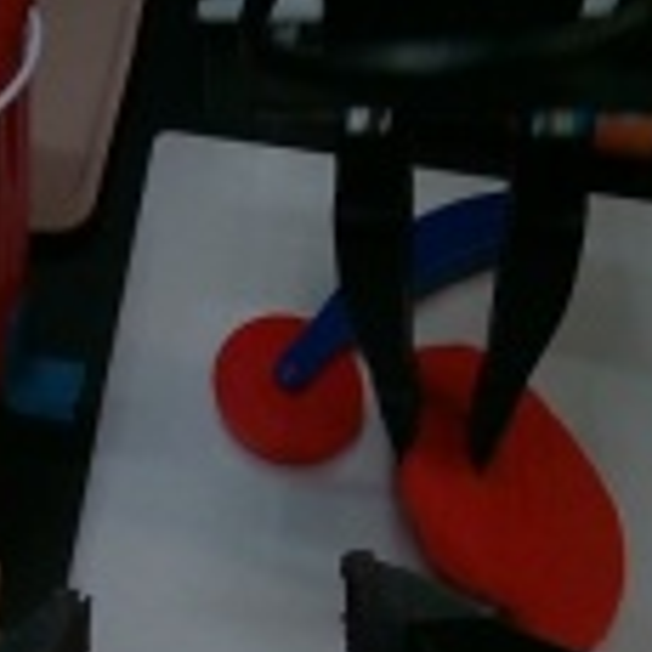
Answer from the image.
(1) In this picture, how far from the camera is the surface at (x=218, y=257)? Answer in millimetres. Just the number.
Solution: 401
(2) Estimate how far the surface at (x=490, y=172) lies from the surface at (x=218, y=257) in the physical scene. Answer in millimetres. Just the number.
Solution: 150
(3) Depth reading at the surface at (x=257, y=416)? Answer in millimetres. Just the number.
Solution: 342
